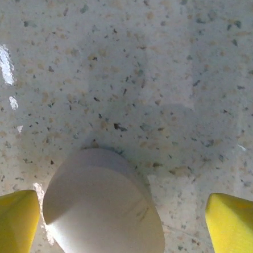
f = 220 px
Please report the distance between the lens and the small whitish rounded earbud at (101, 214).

3.2 inches

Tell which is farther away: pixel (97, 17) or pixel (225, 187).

pixel (225, 187)

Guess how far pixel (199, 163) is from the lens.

4.3 inches

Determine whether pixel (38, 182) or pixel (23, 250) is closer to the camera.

pixel (23, 250)

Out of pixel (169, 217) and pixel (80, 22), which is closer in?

pixel (80, 22)

